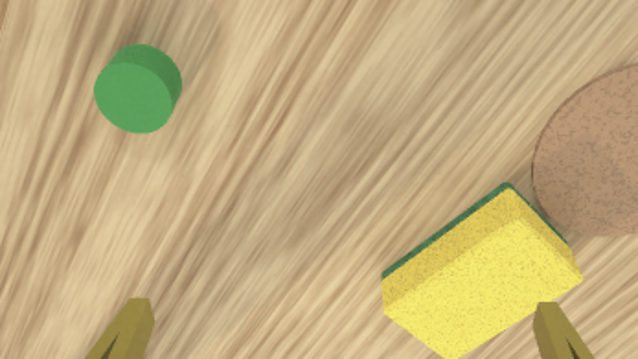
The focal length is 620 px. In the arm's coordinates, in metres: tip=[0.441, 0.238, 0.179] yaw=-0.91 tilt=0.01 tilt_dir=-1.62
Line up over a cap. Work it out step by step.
Cap: pixel (138, 89)
Where the gripper would land: (346, 38)
Error right in the picture ≈ -0.093 m
Error up in the picture ≈ -0.016 m
Picture right, in the arm's axes = (cos(yaw), sin(yaw)) = (cos(-0.91), sin(-0.91)) = (0.614, -0.790)
Picture up, in the arm's axes = (-sin(yaw), cos(yaw)) = (0.790, 0.614)
Move = error right * picture right + error up * picture up = -0.093 * (0.614, -0.790) + (-0.016) * (0.790, 0.614) = (-0.070, 0.064) m
Target = tip + move = (0.441, 0.238) + (-0.070, 0.064) = (0.371, 0.302) m
Length of the move = sqrt((-0.070)^2 + 0.064^2) = 0.095 m
Lined up before moving (within 0.02 m)? 0.095 >= 0.02, so no
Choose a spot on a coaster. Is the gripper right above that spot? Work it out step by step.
Coaster: pixel (633, 148)
Where the gripper would land: (346, 38)
Error right in the picture ≈ 0.151 m
Error up in the picture ≈ -0.054 m
Picture right, in the arm's axes = (cos(yaw), sin(yaw)) = (cos(-0.91), sin(-0.91)) = (0.614, -0.790)
Picture up, in the arm's axes = (-sin(yaw), cos(yaw)) = (0.790, 0.614)
Move = error right * picture right + error up * picture up = 0.151 * (0.614, -0.790) + (-0.054) * (0.790, 0.614) = (0.050, -0.152) m
Target = tip + move = (0.441, 0.238) + (0.050, -0.152) = (0.491, 0.086) m
Length of the move = sqrt(0.050^2 + (-0.152)^2) = 0.160 m
Lined up (within 0.02 m)? 0.160 >= 0.02, so no
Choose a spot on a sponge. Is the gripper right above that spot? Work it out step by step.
Sponge: pixel (478, 275)
Where the gripper would land: (346, 38)
Error right in the picture ≈ 0.073 m
Error up in the picture ≈ -0.115 m
Picture right, in the arm's axes = (cos(yaw), sin(yaw)) = (cos(-0.91), sin(-0.91)) = (0.614, -0.790)
Picture up, in the arm's axes = (-sin(yaw), cos(yaw)) = (0.790, 0.614)
Move = error right * picture right + error up * picture up = 0.073 * (0.614, -0.790) + (-0.115) * (0.790, 0.614) = (-0.046, -0.128) m
Target = tip + move = (0.441, 0.238) + (-0.046, -0.128) = (0.395, 0.110) m
Length of the move = sqrt((-0.046)^2 + (-0.128)^2) = 0.136 m
Lined up (within 0.02 m)? 0.136 >= 0.02, so no
